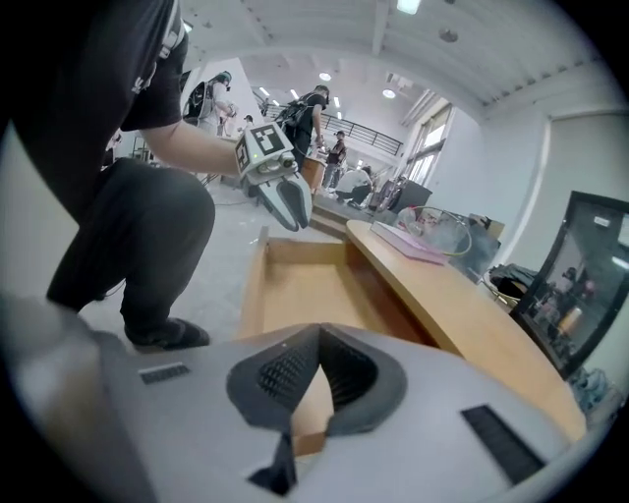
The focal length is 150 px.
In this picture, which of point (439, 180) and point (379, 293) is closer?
point (379, 293)

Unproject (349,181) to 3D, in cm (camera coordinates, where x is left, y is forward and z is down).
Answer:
(-53.0, 253.7, -124.4)

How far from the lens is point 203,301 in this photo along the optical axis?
500 millimetres

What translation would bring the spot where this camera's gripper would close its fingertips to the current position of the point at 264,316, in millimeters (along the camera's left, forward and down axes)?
(86, 119, 61)

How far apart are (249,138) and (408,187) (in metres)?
2.725

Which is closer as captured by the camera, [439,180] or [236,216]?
[236,216]

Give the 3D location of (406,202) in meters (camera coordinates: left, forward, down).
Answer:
(-1.485, 2.283, -0.800)

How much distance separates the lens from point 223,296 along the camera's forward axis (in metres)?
0.562

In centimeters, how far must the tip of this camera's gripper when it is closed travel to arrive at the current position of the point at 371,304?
23.8

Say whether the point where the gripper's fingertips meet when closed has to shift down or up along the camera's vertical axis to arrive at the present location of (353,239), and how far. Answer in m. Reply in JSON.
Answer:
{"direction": "up", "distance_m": 0.075}

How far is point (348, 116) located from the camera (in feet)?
16.926

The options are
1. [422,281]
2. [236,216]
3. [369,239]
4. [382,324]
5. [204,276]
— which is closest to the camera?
[422,281]

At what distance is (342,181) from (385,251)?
261.8cm

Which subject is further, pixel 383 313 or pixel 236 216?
pixel 236 216

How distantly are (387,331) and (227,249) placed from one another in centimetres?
95.0

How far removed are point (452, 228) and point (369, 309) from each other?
1.455 m

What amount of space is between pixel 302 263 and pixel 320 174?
197.0cm

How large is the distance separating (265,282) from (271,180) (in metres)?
0.200

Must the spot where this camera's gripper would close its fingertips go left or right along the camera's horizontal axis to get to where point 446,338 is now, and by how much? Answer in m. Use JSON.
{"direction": "right", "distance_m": 0.141}

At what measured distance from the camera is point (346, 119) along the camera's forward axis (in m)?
5.258

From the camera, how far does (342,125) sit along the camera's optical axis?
17.818ft

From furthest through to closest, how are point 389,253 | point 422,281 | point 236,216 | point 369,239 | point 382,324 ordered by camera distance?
point 236,216 > point 369,239 > point 389,253 > point 382,324 > point 422,281

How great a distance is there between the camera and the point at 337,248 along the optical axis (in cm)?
37.7

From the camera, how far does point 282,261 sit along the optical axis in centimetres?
35.4

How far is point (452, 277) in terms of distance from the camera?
0.331 m

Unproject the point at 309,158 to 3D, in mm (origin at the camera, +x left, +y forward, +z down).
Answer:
(145, 1710, -1156)

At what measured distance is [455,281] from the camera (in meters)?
0.310
